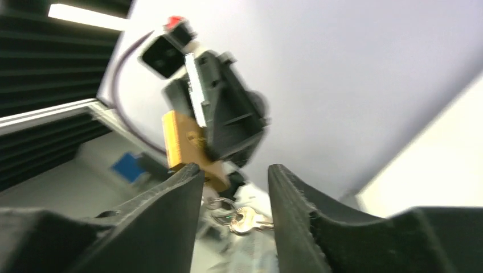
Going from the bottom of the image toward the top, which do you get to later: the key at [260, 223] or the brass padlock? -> the brass padlock
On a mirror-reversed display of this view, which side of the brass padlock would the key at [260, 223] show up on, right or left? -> left
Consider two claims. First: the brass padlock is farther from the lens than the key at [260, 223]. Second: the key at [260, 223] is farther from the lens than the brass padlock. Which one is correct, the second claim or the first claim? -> the second claim
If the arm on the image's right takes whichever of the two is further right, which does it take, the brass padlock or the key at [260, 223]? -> the key
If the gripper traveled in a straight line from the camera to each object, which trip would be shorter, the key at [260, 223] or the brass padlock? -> the brass padlock
